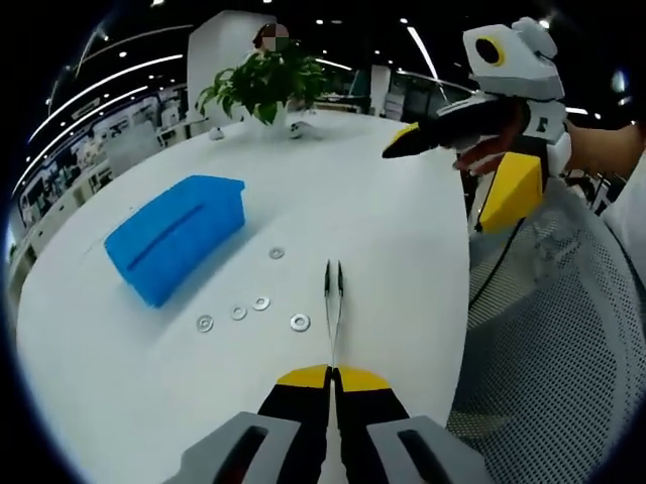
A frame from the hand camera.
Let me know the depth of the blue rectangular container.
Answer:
About 0.158 meters.
